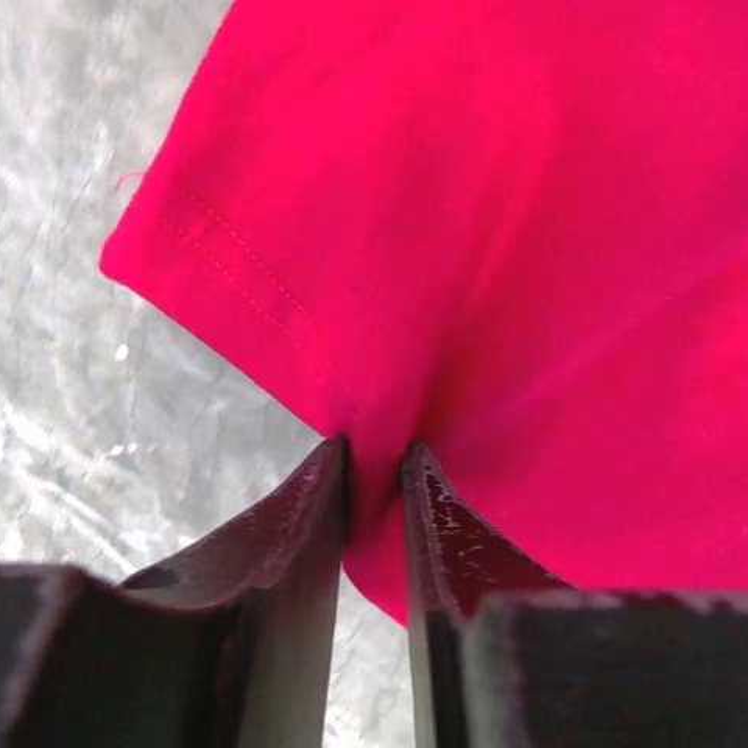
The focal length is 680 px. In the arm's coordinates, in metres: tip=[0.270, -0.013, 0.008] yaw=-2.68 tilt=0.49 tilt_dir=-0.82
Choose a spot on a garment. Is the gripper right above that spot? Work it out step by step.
Garment: at (620, 245)
Spot straight below the gripper: (377, 448)
Gap right in the picture: about 0.046 m
Gap up in the picture: about 0.048 m
Picture right, in the arm's axes = (cos(yaw), sin(yaw)) = (cos(-2.68), sin(-2.68)) = (-0.895, -0.445)
Picture up, in the arm's axes = (-sin(yaw), cos(yaw)) = (0.445, -0.895)
Move = gap right * picture right + gap up * picture up = 0.046 * (-0.895, -0.445) + 0.048 * (0.445, -0.895) = (-0.020, -0.063) m
Target = tip + move = (0.270, -0.013) + (-0.020, -0.063) = (0.250, -0.076) m
Distance to move = sqrt((-0.020)^2 + (-0.063)^2) = 0.066 m
Lined up (within 0.02 m)? 0.066 >= 0.02, so no
